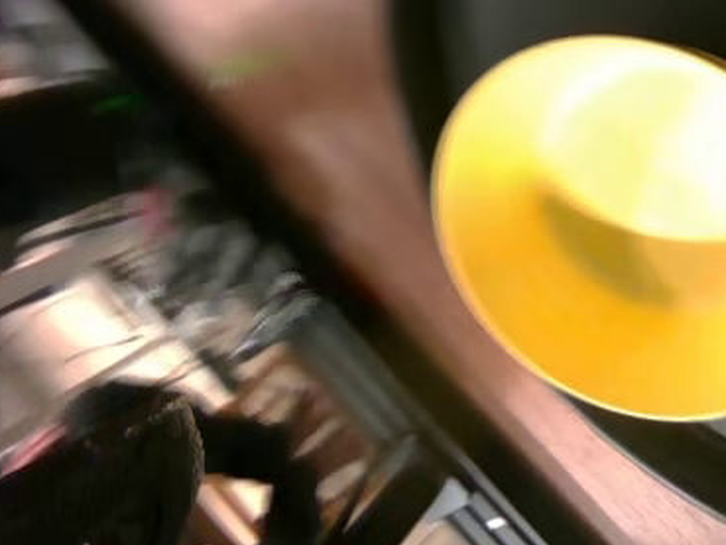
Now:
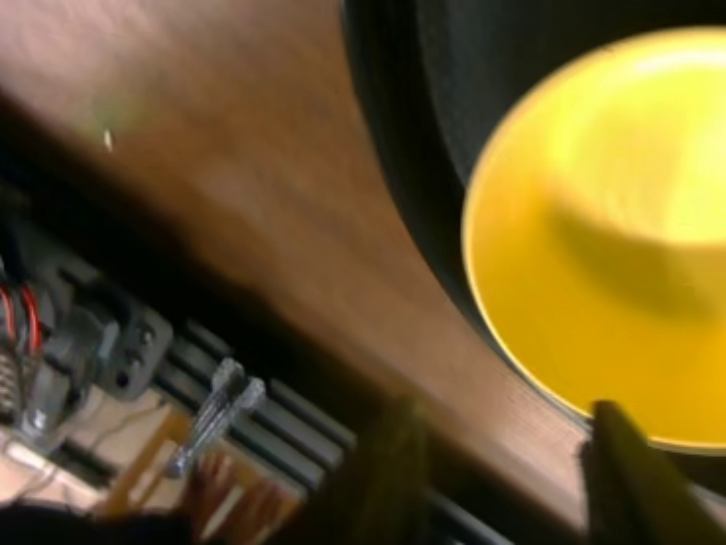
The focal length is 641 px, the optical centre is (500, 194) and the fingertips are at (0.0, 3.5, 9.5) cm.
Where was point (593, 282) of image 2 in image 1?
[569, 256]
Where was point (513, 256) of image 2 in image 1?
[496, 217]
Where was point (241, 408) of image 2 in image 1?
[296, 314]
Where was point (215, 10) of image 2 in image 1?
out of view
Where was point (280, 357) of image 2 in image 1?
[329, 279]
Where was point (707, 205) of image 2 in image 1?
[669, 203]
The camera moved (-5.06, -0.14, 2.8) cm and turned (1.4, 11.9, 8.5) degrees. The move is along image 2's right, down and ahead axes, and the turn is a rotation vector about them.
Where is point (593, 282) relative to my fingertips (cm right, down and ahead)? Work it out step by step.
Same point in image 1: (569, 256)
Lens distortion: small
With the camera's turn undone = (569, 256) rotated by (-1.4, -11.9, -8.5) degrees = (445, 271)
Disparity in x = 445 - 593 = -148 px
Pixels from centre = 445 - 500 = -55 px
Depth = (focal length * move right - pixels from centre * move ahead) / disparity = (641 * (-5.06) - (-55) * 2.8) / (-148) = (-3243.46 - (-154)) / (-148) = -3089.46 / (-148) = 20.9 cm
Right of the camera = (x - centre x) * depth / focal length = (593 - 500) * 20.9 / 641 = 3.0 cm
Down from the camera = (y - centre y) * depth / focal length = (282 - 194) * 20.9 / 641 = 2.9 cm
From the fingertips = (right, down, depth) - fingertips = (3.0, 2.9, 20.9) - (0.0, 3.5, 9.5) = (3.0, -0.6, 11.4) cm
Would the fingertips close on that exact spot? no
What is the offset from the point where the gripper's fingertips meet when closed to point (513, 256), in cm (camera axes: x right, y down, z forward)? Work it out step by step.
Same point in image 1: (496, 217)
Lens distortion: small
With the camera's turn undone = (496, 217) rotated by (-1.4, -11.9, -8.5) degrees = (366, 244)
Disparity in x = 366 - 513 = -147 px
Pixels from centre = 366 - 500 = -134 px
Depth = (focal length * move right - pixels from centre * move ahead) / disparity = (641 * (-5.06) - (-134) * 2.8) / (-147) = (-3243.46 - (-375.2)) / (-147) = -2868.26 / (-147) = 19.5 cm
Right of the camera = (x - centre x) * depth / focal length = (513 - 500) * 19.5 / 641 = 0.4 cm
Down from the camera = (y - centre y) * depth / focal length = (256 - 194) * 19.5 / 641 = 1.9 cm
From the fingertips = (right, down, depth) - fingertips = (0.4, 1.9, 19.5) - (0.0, 3.5, 9.5) = (0.4, -1.6, 10.0) cm
Would the fingertips close on that exact spot? no
